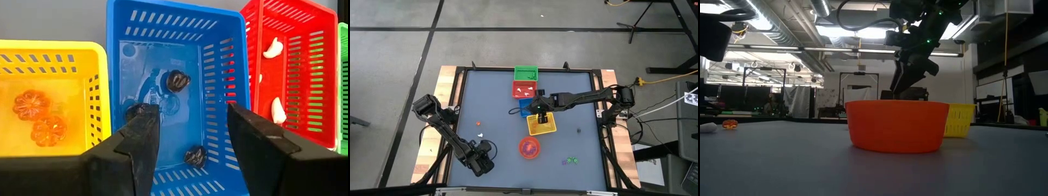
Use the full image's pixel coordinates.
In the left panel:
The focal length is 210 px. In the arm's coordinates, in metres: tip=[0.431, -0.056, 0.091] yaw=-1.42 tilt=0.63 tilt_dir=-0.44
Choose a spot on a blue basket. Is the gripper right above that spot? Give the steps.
Blue basket: pixel (177, 31)
Spot straight below the gripper: (147, 116)
Gap right in the image: about 0.020 m
Gap up in the image: about 0.076 m
Image right, in the arm's axes = (cos(yaw), sin(yaw)) = (cos(-1.42), sin(-1.42)) = (0.150, -0.989)
Image up, in the arm's axes = (-sin(yaw), cos(yaw)) = (0.989, 0.150)
Move = gap right * image right + gap up * image up = 0.020 * (0.150, -0.989) + 0.076 * (0.989, 0.150) = (0.078, -0.008) m
Target = tip + move = (0.431, -0.056) + (0.078, -0.008) = (0.509, -0.064) m
Distance to move = sqrt(0.078^2 + (-0.008)^2) = 0.078 m
Lined up (within 0.02 m)? 0.078 >= 0.02, so no
